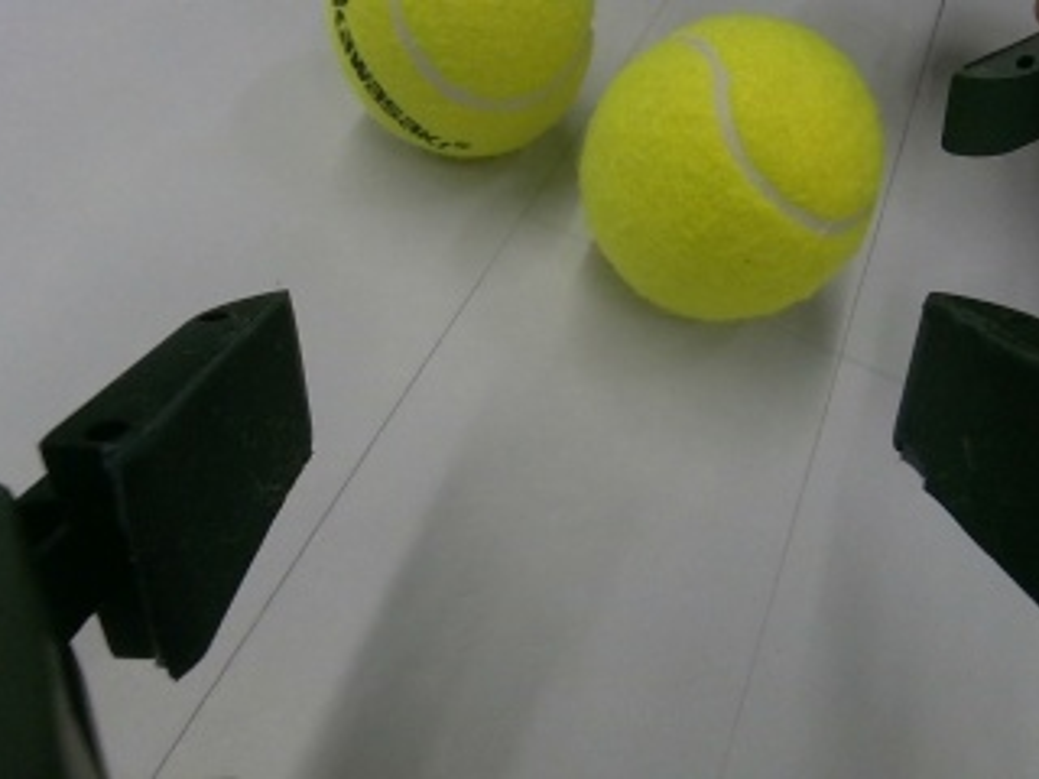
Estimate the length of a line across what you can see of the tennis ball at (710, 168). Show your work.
Actual size ≈ 6.2 cm
Edge pixels: (579, 168), (881, 168)
Size in the image = 881 - 579 = 302 px
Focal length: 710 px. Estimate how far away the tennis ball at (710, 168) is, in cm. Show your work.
Distance from the camera = focal length · actual size / size in the image = 710 · 6.2 / 302 = 14.6 cm
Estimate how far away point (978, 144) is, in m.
0.15
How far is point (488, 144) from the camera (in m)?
0.18
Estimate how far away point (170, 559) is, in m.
0.07
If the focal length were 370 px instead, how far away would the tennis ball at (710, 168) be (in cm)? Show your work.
Distance from the camera = focal length · actual size / size in the image = 370 · 6.2 / 302 = 7.6 cm
